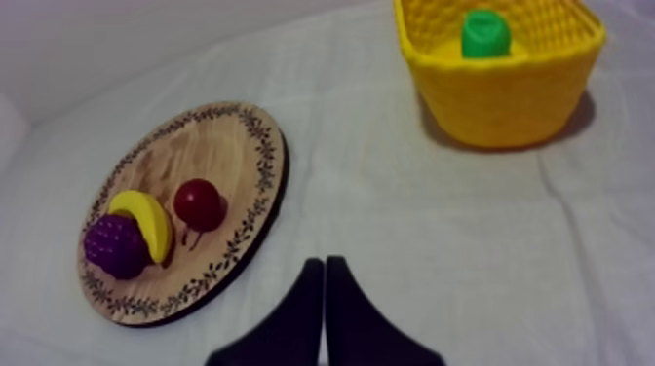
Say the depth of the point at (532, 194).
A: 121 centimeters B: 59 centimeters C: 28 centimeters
C
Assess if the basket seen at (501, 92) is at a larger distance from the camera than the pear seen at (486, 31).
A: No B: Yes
A
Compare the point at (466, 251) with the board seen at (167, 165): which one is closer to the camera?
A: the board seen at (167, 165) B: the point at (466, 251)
B
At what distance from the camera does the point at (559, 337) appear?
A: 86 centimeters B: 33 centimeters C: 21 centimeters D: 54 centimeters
C
